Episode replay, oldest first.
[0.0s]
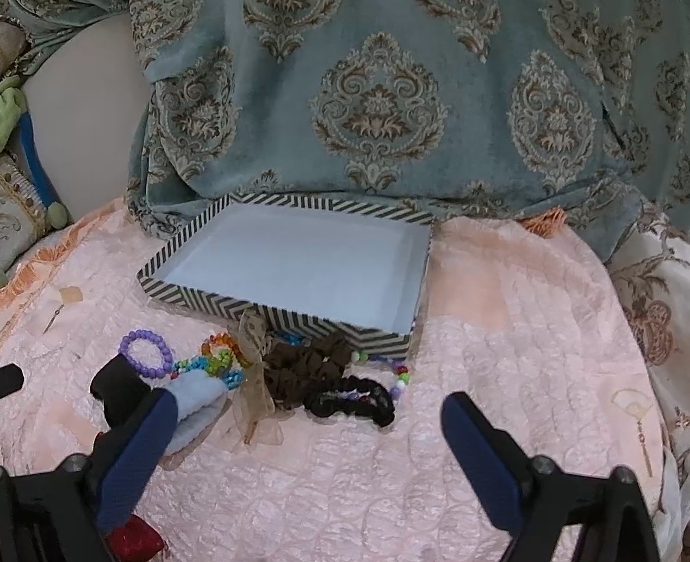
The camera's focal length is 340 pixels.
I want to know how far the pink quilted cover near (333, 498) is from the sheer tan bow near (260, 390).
100 mm
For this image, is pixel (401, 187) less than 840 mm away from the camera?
yes
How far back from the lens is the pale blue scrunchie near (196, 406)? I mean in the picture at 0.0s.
228 mm
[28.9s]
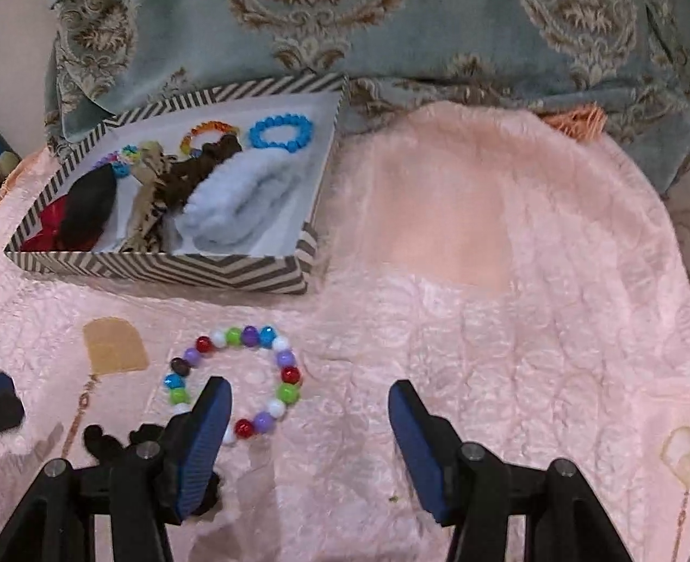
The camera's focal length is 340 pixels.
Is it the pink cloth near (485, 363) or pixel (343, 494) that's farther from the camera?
the pink cloth near (485, 363)
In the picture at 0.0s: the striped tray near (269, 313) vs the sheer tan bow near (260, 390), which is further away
the striped tray
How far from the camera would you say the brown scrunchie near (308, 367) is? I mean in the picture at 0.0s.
266 mm
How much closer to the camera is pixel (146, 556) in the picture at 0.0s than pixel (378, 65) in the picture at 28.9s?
155 mm
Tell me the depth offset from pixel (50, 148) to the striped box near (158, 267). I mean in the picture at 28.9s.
-167 mm
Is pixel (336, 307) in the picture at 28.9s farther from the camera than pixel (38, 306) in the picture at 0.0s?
no
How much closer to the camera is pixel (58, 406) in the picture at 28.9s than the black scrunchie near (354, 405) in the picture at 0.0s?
108 mm
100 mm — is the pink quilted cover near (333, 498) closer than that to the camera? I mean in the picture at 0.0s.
no
